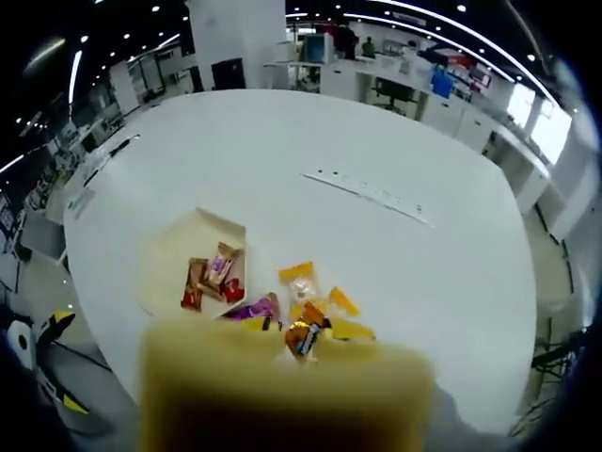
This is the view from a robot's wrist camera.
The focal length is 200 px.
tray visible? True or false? true
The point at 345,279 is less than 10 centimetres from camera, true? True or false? false
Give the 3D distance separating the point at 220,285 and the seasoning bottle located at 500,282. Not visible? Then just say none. none
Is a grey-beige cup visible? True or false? false
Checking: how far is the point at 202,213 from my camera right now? roughly 32.4 centimetres
